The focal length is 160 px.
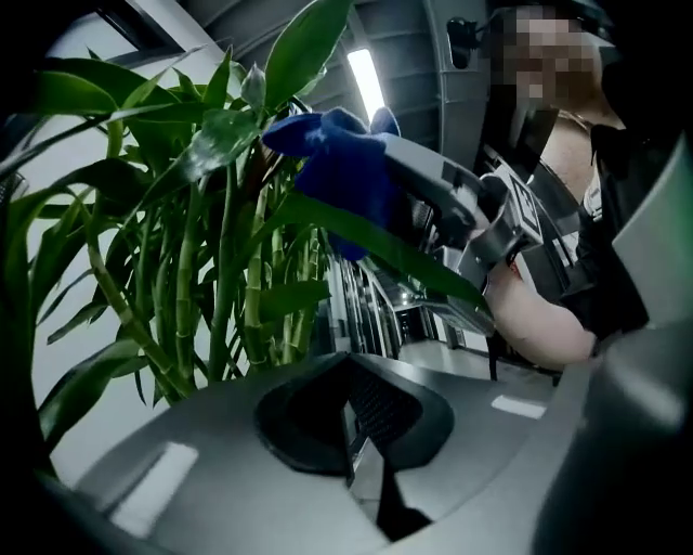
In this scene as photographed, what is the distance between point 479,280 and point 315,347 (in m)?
1.312

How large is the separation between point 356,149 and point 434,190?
70 mm

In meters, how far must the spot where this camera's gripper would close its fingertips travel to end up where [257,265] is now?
0.115

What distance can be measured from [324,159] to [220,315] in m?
0.156

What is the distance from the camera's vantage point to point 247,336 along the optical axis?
12.8 centimetres

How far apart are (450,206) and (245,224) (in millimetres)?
192

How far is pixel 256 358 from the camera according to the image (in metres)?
0.129

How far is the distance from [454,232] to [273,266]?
7.91 inches

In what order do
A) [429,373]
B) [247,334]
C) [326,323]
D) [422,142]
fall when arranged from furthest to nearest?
[422,142], [326,323], [247,334], [429,373]

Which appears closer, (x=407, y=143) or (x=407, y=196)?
(x=407, y=143)

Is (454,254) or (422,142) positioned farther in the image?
(422,142)

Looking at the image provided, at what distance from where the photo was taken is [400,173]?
0.121 metres

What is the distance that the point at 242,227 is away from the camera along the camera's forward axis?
14.3 centimetres

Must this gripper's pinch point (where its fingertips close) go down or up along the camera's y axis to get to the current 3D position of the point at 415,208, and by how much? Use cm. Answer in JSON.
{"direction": "up", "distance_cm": 11.8}

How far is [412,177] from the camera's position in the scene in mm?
117

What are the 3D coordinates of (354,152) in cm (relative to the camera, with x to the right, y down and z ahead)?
(0.7, -9.2, 10.5)

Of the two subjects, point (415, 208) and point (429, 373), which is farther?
point (415, 208)

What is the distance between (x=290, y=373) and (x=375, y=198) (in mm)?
127

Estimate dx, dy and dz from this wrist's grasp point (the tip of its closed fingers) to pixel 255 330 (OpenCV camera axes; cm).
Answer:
(-8.8, -0.5, 2.1)

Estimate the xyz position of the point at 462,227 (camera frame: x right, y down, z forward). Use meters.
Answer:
(0.105, -0.043, 0.125)

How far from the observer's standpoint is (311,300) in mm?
168

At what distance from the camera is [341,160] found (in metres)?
0.109

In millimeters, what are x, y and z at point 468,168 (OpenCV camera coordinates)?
(1719, -1496, 1722)

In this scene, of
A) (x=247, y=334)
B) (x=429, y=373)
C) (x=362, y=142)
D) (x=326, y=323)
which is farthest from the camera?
(x=326, y=323)

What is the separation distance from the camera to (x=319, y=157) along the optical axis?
0.109 m

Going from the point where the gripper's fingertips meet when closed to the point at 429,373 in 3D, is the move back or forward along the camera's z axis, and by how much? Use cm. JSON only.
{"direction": "back", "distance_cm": 5.2}

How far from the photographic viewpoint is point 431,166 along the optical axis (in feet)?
0.367
